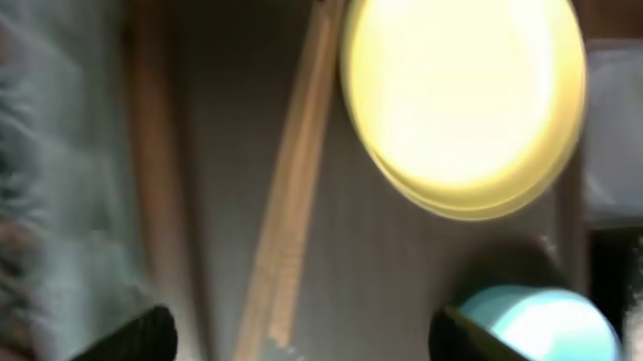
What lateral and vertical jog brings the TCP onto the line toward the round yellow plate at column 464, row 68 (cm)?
The offset is 12.0 centimetres right and 4.4 centimetres up.
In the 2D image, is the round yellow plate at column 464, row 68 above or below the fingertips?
The round yellow plate at column 464, row 68 appears above the fingertips in the 2D image.
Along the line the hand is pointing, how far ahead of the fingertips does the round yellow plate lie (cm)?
Close to 20.3 centimetres.
